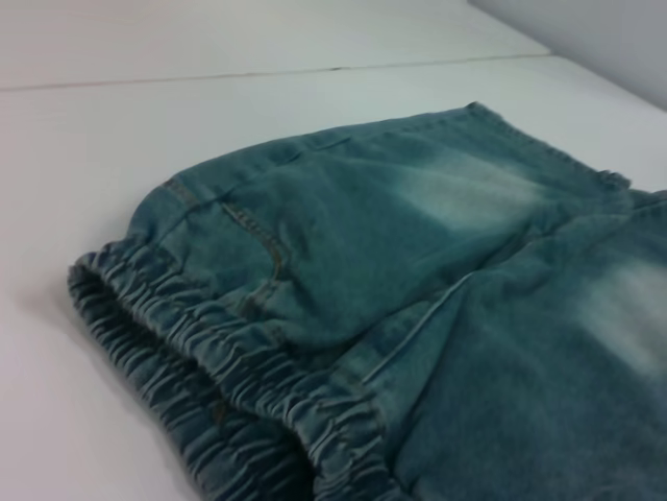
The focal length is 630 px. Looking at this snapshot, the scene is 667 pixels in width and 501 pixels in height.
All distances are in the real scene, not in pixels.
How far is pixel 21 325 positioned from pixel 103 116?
0.21m

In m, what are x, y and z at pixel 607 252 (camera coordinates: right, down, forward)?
(0.220, -0.001, 0.501)

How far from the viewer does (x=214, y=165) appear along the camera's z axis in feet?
1.40

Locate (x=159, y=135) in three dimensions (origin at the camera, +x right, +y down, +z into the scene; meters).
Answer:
(-0.120, -0.086, 0.460)

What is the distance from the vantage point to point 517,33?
40.07 inches

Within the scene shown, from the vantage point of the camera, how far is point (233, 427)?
28.2cm

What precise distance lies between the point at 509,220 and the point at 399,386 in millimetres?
229

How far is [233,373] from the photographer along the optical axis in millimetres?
291

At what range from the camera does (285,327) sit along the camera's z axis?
0.32 m

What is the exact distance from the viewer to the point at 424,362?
33.6 cm

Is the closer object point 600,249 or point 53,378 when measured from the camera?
point 53,378

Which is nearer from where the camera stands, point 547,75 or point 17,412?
point 17,412

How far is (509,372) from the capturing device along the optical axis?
0.36 metres

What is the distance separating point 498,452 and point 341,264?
0.458 ft

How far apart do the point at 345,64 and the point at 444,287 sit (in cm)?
37.1

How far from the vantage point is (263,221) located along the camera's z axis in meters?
0.40

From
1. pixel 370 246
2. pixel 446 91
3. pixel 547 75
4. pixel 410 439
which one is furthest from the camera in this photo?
pixel 547 75

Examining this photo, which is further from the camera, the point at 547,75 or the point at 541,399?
the point at 547,75

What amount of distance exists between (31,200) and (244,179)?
0.13m

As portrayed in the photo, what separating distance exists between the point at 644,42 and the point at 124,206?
835 millimetres

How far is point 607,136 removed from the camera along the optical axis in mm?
743

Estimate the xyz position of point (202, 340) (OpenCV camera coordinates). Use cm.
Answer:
(-5.8, 4.1, 29.9)

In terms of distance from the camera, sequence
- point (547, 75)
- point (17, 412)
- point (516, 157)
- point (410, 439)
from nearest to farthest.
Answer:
point (17, 412), point (410, 439), point (516, 157), point (547, 75)
